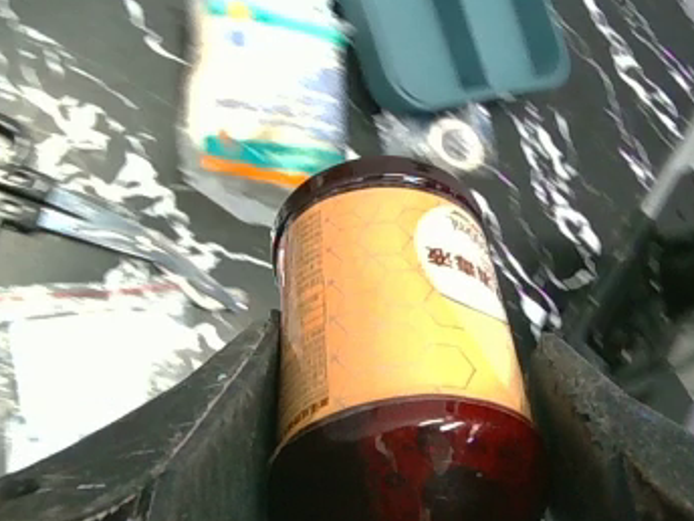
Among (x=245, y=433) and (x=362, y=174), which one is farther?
(x=362, y=174)

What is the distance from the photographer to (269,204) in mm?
401

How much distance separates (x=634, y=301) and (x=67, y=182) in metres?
0.379

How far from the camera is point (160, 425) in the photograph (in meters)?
0.097

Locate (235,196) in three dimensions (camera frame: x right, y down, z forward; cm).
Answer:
(-5.4, -3.1, 39.2)

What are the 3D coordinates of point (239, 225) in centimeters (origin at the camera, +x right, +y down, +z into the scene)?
(-5.3, -1.8, 39.9)

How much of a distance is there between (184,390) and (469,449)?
3.9cm

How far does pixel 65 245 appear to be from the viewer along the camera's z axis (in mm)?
353

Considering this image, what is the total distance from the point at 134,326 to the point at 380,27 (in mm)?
208

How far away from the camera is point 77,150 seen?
0.363 meters

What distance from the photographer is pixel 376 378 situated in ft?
0.371

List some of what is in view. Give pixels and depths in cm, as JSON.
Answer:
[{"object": "brown bottle", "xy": [394, 338], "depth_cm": 11.8}]

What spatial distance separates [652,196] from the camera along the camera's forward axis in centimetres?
58.8

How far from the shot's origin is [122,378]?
34.6 cm

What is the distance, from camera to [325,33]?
0.415 m

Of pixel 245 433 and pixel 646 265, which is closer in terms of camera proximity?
pixel 245 433

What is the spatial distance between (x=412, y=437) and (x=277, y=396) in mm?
27

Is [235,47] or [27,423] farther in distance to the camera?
[235,47]
